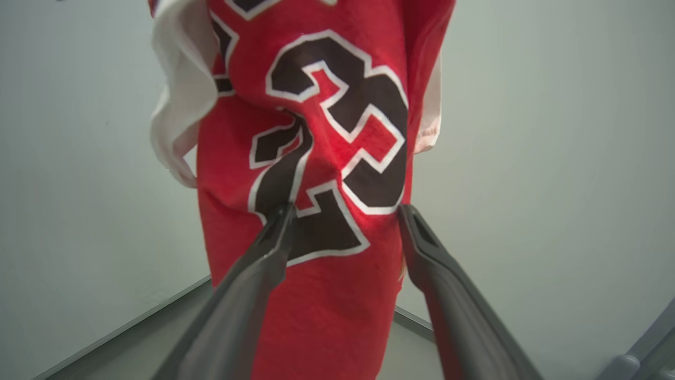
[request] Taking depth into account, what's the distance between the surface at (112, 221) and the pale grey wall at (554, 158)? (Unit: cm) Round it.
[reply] 82 cm
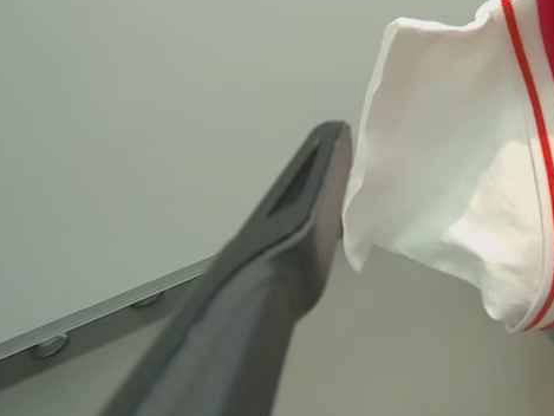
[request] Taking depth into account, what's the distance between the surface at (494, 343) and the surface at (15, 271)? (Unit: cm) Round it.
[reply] 50 cm
